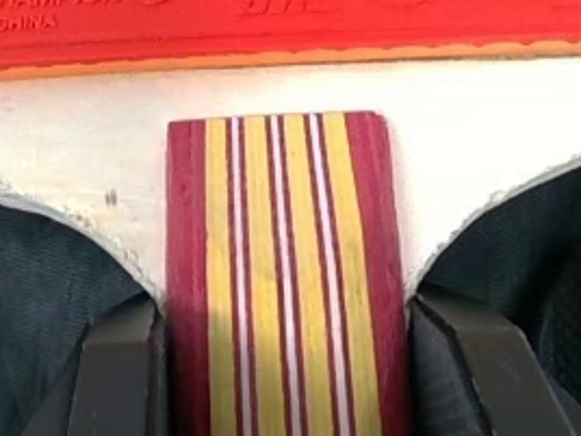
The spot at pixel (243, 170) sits 9.6 centimeters from the camera.
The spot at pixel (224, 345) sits 8.3 centimeters from the camera.
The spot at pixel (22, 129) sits 10.3 centimeters from the camera.
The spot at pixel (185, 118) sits 10.3 centimeters from the camera.
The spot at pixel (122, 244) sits 9.4 centimeters from the camera.
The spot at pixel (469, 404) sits 7.1 centimeters from the camera.
